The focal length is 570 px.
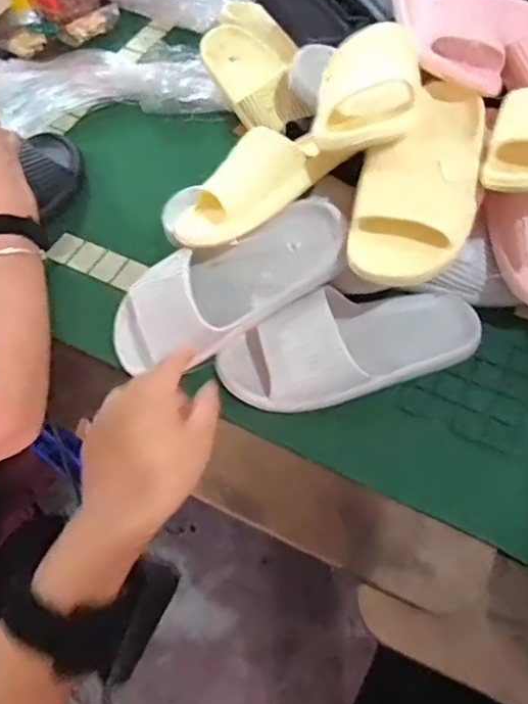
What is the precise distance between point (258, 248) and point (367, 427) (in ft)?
0.65

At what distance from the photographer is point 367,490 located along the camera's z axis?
50.6 cm

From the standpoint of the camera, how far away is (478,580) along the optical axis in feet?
1.55

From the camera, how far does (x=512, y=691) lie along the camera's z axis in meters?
0.44

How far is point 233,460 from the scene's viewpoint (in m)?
0.54

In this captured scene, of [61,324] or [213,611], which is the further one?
[213,611]

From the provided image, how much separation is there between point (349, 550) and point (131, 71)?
65.7cm

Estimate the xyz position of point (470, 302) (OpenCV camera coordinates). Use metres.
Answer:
(0.212, -0.050, 0.566)

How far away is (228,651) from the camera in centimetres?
97.4

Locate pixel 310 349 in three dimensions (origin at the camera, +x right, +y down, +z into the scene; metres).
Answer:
(0.046, -0.002, 0.537)

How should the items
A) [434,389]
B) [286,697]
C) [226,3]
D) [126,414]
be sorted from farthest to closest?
[286,697]
[226,3]
[434,389]
[126,414]

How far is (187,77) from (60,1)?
0.847 feet

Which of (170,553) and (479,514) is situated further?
(170,553)

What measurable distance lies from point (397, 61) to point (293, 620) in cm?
89.7

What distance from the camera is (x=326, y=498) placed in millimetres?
509

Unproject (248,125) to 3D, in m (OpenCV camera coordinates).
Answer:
(-0.017, -0.283, 0.717)

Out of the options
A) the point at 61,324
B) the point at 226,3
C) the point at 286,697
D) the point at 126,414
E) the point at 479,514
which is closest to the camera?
the point at 126,414

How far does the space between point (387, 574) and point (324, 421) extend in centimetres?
14.5

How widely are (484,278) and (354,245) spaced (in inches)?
6.32

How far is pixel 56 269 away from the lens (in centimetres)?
66.2

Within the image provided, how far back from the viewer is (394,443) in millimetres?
522

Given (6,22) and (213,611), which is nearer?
(6,22)

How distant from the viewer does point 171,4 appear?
85.3 centimetres
